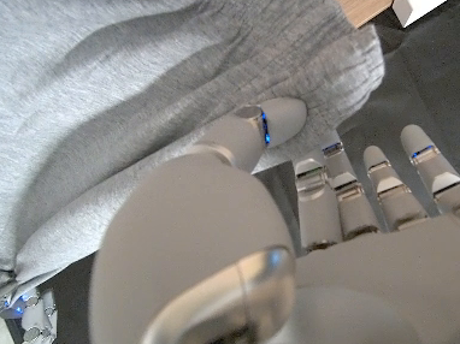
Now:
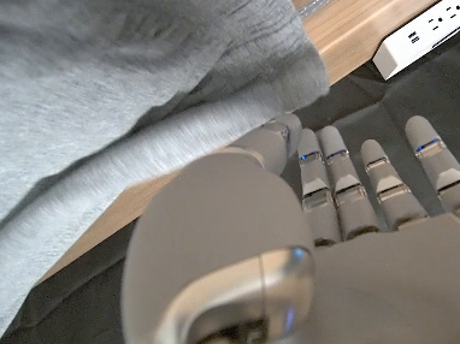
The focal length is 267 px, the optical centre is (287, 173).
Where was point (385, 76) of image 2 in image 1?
[404, 23]
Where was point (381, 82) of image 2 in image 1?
[398, 30]
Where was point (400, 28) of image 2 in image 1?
out of view
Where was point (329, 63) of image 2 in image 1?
[342, 5]
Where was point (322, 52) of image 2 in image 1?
out of view
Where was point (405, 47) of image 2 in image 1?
out of view
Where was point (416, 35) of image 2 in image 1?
out of view
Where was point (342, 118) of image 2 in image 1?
hidden
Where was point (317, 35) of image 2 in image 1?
out of view
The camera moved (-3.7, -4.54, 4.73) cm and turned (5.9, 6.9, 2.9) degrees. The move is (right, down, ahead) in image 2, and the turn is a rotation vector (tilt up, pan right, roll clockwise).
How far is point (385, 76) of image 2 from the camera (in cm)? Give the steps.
Same point in image 1: (404, 23)
Lens distortion: small, but non-square pixels can throw off triangulation
Depth: about 47.0 cm
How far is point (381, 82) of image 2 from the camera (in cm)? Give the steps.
Same point in image 1: (398, 30)
Lens distortion: small, but non-square pixels can throw off triangulation
Depth: about 48.6 cm
